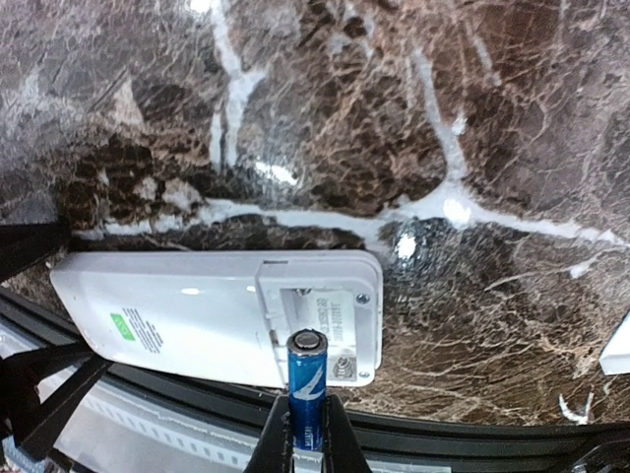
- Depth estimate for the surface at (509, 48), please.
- 7 cm
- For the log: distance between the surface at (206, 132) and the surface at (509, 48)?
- 9 cm
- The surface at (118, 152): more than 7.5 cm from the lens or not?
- yes
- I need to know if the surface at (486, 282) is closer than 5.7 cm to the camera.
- no
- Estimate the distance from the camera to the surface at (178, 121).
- 9 cm
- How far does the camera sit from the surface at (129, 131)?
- 10 cm
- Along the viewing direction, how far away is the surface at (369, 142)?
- 9 cm
